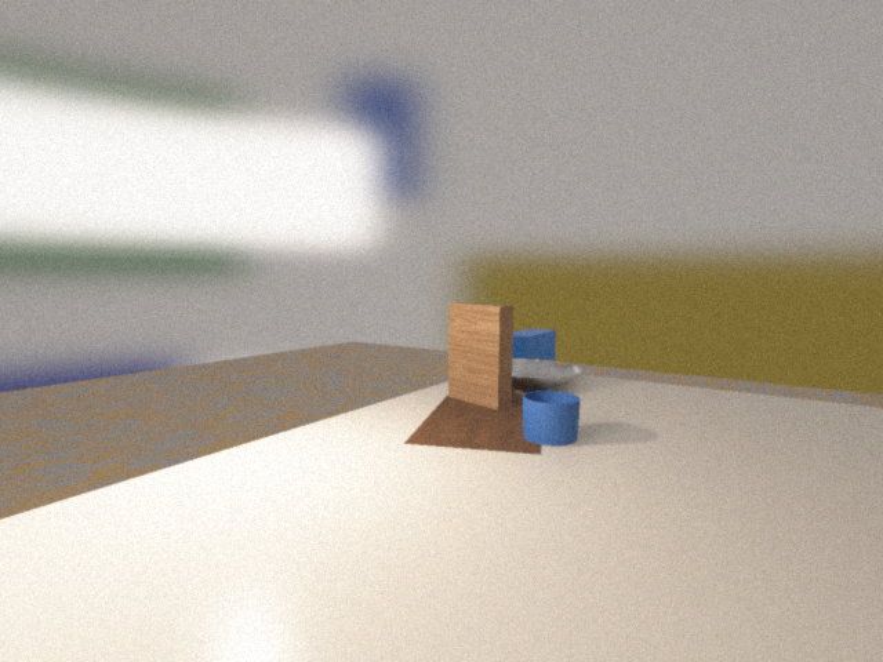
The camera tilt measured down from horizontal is 6°.
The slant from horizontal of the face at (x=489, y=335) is 90°.
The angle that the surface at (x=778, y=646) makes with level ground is 0°.
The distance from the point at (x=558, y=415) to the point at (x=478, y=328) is 306 millimeters.
